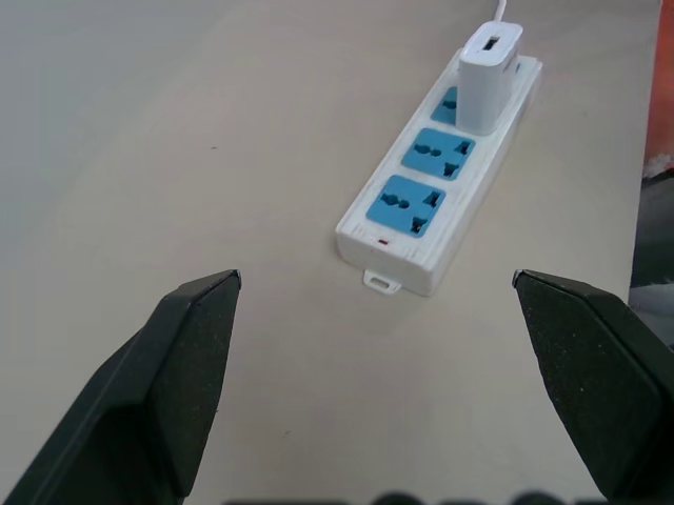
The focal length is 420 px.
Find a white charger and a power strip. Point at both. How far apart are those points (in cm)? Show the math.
White charger: at (487, 74), depth ≈ 21.4 cm
Power strip: at (442, 184), depth ≈ 23.4 cm
Gap in the image plane ≈ 5.7 cm
Depth gap = 23.4 − 21.4 = 2.0 cm
Straight-line distance = √(gap in the image plane² + depth gap²) = √(5.7² + 2.0²) = 6.0 cm
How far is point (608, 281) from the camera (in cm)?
22.5
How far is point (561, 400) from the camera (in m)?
0.083
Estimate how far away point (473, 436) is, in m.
0.190
